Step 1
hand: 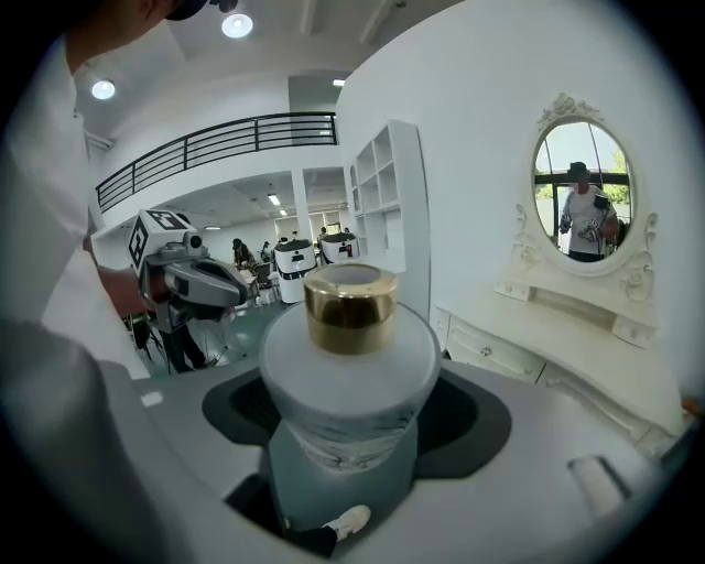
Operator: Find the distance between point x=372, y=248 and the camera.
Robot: 2.05m
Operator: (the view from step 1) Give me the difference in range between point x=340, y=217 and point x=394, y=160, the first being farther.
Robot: 4.52m
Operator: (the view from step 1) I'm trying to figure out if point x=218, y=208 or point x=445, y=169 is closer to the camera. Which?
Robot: Point x=445, y=169
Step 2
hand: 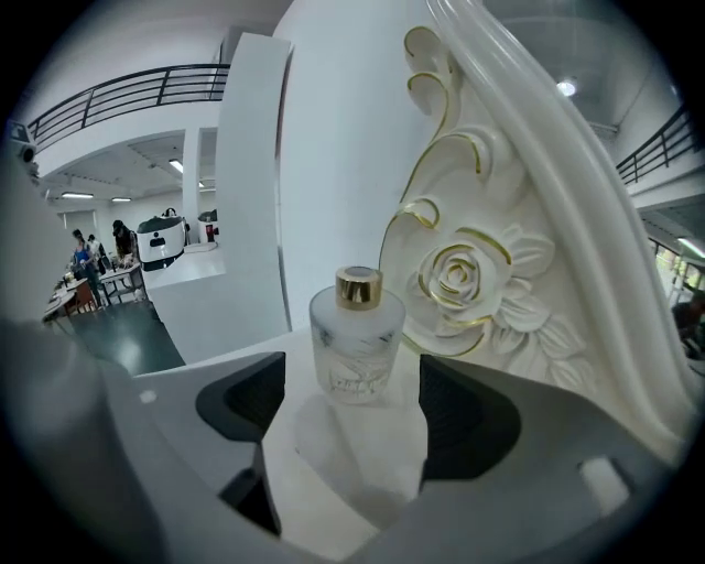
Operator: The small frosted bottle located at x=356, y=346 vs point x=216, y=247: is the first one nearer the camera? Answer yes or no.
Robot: Yes
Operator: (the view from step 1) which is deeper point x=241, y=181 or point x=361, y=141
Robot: Point x=241, y=181
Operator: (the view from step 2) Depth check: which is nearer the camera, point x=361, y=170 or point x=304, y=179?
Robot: Point x=361, y=170
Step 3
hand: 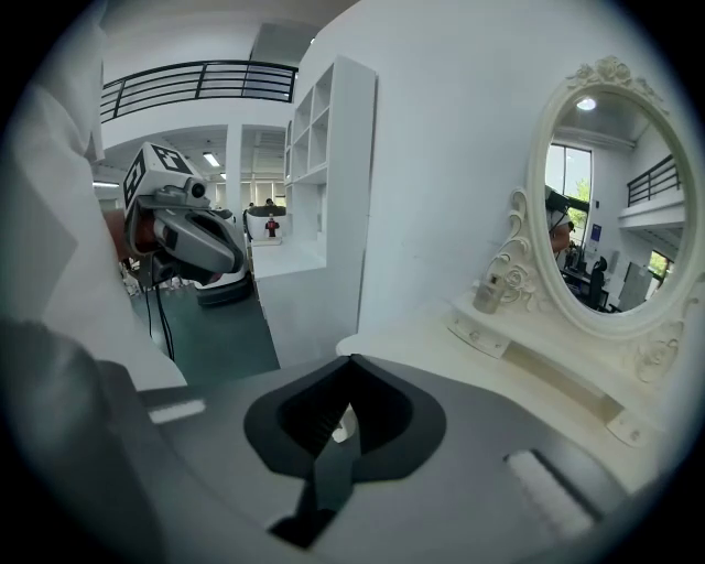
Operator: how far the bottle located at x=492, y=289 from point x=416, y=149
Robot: 0.67m
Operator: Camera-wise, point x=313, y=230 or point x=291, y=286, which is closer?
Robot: Point x=291, y=286
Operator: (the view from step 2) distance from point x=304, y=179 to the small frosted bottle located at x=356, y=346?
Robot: 0.50m
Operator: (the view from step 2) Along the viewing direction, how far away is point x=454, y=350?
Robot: 0.13m
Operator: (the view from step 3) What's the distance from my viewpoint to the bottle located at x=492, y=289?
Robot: 0.37m
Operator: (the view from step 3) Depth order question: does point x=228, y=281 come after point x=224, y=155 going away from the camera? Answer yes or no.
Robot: No
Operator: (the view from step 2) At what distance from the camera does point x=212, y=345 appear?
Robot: 0.69m
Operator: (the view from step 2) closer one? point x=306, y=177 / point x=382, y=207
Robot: Point x=382, y=207
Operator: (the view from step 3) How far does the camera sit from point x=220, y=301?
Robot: 1.81m
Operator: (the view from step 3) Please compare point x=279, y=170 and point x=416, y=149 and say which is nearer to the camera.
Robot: Point x=416, y=149
